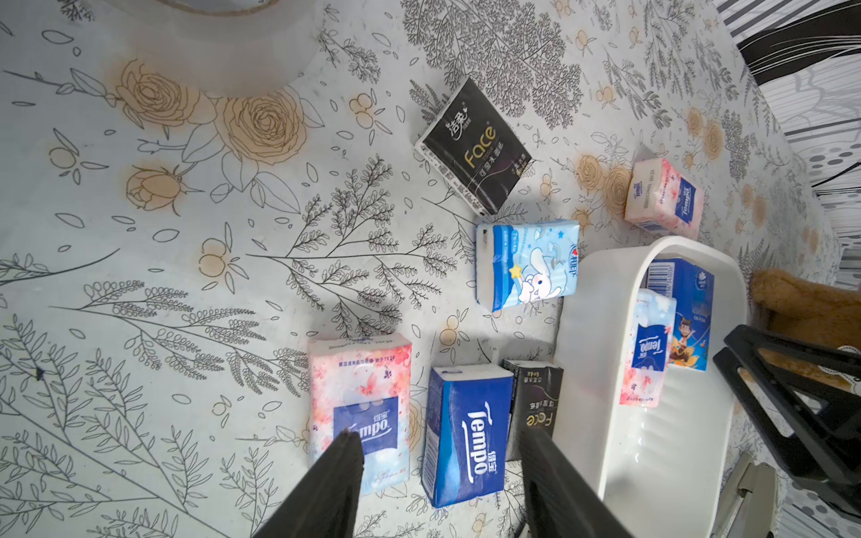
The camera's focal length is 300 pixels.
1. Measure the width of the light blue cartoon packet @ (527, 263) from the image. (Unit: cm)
4.8 centimetres
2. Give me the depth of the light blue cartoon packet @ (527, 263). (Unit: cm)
19.6 centimetres
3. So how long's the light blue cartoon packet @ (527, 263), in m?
0.073 metres
